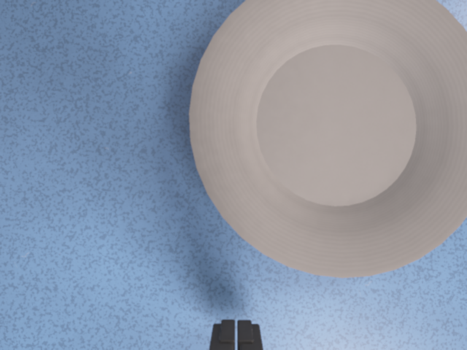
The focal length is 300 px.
gripper line-up move for the plate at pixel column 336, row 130:
right 52 millimetres, then up 100 millimetres
point column 452, row 283 in-plane gripper correction:
right 116 millimetres, then up 19 millimetres
point column 444, row 328 vs point column 290, row 329 closer to fingers:
point column 290, row 329
the plate approach depth from the fingertips:
8 millimetres
